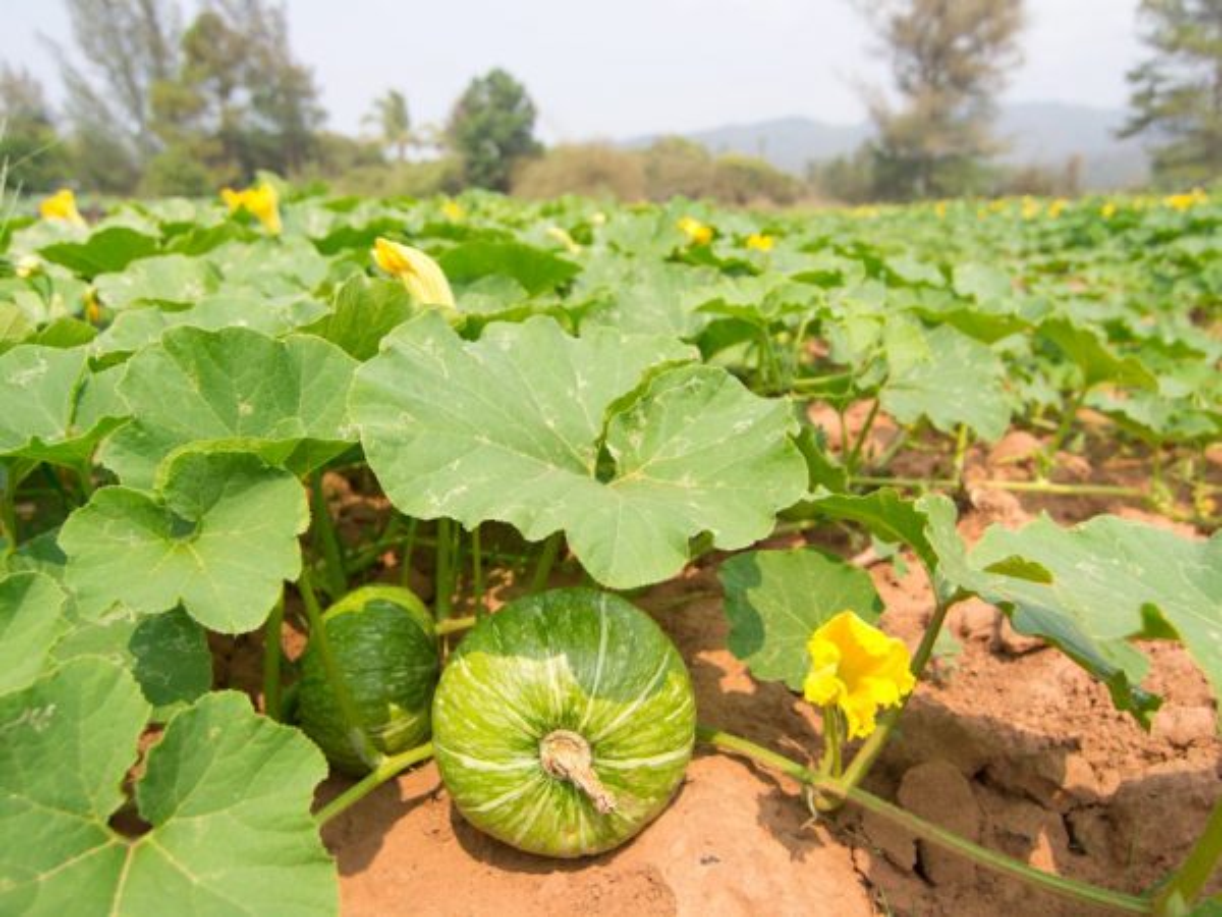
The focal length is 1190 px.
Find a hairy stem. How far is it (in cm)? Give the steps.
Pixel: (335, 671)
Opposite edges: (302, 567), (367, 763)
Size in pixels = sqrt((367 - 302)**2 + (763 - 567)**2) = 206 px
True size ~ 13.8 cm
Distance from the camera = focal length * true size / size in pixels = 1190 * 13.8 / 206 = 79.7 cm
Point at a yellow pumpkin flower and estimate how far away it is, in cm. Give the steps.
Pixel: (856, 671)
Opposite edges: (829, 620), (872, 730)
Size in pixels = sqrt((872 - 829)**2 + (730 - 620)**2) = 118 px
True size ~ 6.9 cm
Distance from the camera = focal length * true size / size in pixels = 1190 * 6.9 / 118 = 69.6 cm
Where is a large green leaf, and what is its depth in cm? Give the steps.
Pixel: (554, 441)
Opposite edges: (351, 400), (803, 486)
Size in pixels = sqrt((803 - 351)**2 + (486 - 400)**2) = 460 px
True size ~ 30.1 cm
Distance from the camera = focal length * true size / size in pixels = 1190 * 30.1 / 460 = 77.9 cm
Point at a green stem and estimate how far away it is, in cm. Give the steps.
Pixel: (1005, 486)
Opposite edges: (852, 479), (1147, 494)
Size in pixels = sqrt((1147 - 852)**2 + (494 - 479)**2) = 295 px
True size ~ 32.8 cm
Distance from the camera = focal length * true size / size in pixels = 1190 * 32.8 / 295 = 132.3 cm
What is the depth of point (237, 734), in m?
0.640
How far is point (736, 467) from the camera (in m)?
0.780
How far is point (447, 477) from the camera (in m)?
0.745
